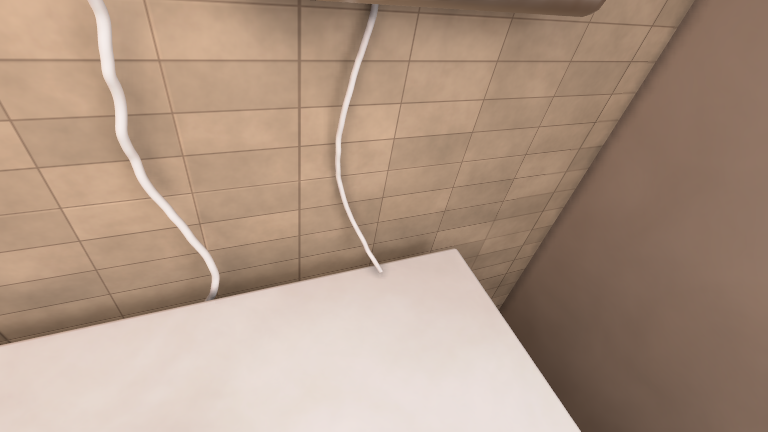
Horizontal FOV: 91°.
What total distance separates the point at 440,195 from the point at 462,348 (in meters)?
0.423

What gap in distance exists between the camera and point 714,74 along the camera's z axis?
91.8 cm

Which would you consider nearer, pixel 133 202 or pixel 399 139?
pixel 133 202

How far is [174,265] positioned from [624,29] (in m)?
1.217

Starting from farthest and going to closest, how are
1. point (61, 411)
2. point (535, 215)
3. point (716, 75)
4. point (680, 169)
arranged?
point (535, 215), point (680, 169), point (716, 75), point (61, 411)

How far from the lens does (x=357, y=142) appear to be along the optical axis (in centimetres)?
84.2

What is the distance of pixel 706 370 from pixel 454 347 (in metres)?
0.755

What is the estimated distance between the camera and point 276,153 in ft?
2.570

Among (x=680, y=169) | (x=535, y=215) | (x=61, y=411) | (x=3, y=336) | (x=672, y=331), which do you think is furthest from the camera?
(x=535, y=215)

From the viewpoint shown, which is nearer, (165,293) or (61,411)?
(61,411)

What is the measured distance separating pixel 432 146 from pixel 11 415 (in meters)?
0.960

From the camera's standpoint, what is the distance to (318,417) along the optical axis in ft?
2.332

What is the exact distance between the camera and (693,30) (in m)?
0.944

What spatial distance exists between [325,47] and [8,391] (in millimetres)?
830

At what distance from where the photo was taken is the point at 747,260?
2.996 feet

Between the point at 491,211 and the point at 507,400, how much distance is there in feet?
1.988

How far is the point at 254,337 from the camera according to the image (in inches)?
31.76

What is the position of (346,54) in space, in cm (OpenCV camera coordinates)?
(-6.9, -29.9, 69.6)

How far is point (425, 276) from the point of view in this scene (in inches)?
39.46

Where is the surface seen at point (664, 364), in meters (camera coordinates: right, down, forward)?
(0.849, 0.449, 1.137)

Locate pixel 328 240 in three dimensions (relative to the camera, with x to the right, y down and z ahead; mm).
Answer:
(-152, 67, 1029)

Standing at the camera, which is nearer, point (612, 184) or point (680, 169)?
point (680, 169)

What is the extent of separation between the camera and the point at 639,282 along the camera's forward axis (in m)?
1.171
